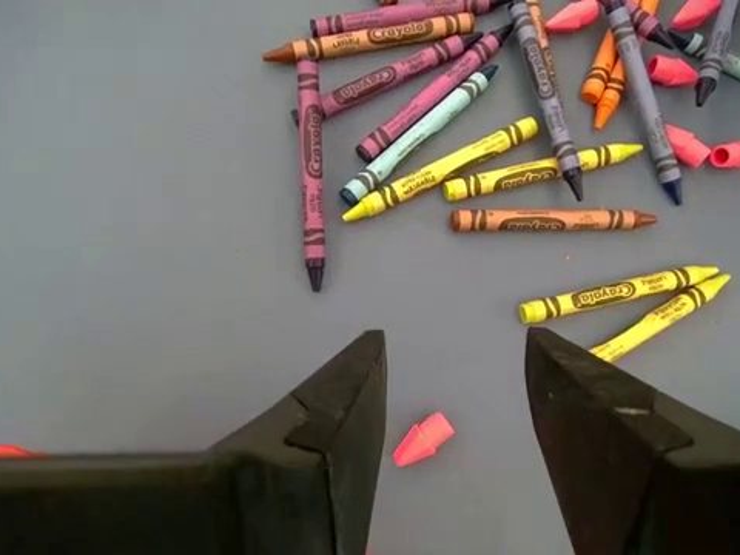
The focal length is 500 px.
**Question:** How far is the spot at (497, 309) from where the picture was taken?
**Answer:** 0.206 m

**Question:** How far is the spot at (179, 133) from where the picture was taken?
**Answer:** 0.209 m

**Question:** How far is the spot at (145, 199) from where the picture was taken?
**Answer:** 0.205 m

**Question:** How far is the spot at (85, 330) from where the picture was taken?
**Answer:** 0.198 m

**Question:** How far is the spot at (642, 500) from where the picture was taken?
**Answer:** 0.059 m

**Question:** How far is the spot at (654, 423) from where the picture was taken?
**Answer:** 0.062 m

